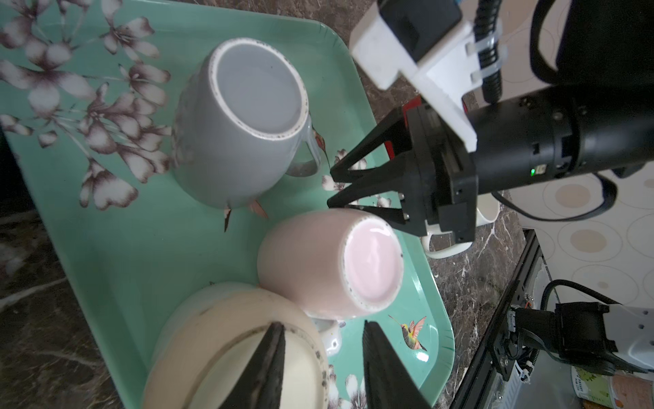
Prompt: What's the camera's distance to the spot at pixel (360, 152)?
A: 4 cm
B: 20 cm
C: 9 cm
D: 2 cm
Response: B

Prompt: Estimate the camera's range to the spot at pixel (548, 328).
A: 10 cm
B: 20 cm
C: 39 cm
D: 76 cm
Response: C

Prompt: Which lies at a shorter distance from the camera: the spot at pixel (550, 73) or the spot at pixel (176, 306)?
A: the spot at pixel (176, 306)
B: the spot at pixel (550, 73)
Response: B

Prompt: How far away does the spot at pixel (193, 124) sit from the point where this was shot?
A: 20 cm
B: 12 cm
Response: B

